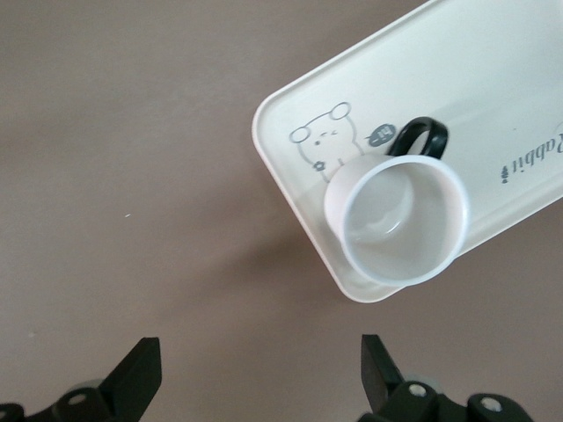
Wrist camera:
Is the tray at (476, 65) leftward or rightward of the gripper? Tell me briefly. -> Right, no doubt.
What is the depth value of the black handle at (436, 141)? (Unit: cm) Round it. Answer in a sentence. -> It's about 24 cm away.
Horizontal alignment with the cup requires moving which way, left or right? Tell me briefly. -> Confirmed: right.
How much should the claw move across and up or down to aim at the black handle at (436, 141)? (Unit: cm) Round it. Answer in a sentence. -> It needs 12 cm right and 11 cm up.
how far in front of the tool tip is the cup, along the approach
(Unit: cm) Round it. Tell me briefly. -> Roughly 17 cm.
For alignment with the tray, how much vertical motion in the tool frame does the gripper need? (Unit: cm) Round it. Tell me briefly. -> Estimate: 18 cm up.
